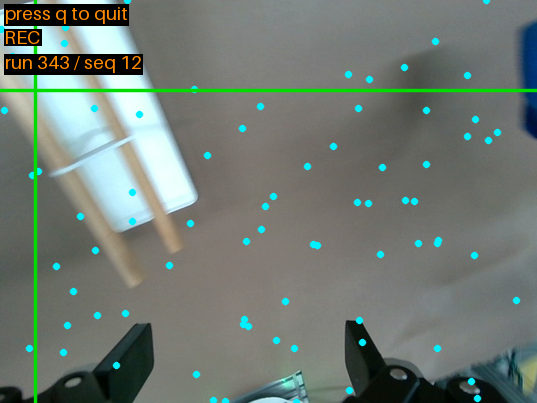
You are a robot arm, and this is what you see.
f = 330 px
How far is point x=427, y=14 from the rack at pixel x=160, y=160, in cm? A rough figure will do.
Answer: 38 centimeters
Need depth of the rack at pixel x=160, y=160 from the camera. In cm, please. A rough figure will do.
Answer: 37 centimeters
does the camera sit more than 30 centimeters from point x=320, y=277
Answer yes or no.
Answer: yes
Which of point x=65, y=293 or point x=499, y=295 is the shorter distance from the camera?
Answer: point x=65, y=293
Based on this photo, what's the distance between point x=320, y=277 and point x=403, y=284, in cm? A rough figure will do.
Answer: 18 centimeters
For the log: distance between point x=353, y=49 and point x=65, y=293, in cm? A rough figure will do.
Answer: 48 centimeters
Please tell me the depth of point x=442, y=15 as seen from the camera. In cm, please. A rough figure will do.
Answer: 41 centimeters
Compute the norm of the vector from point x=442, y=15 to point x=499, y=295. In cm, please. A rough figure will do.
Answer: 59 centimeters
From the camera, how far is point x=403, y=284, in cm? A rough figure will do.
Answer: 60 centimeters
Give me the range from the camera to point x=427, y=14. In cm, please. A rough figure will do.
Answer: 40 centimeters
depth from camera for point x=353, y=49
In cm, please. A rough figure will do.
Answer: 40 centimeters
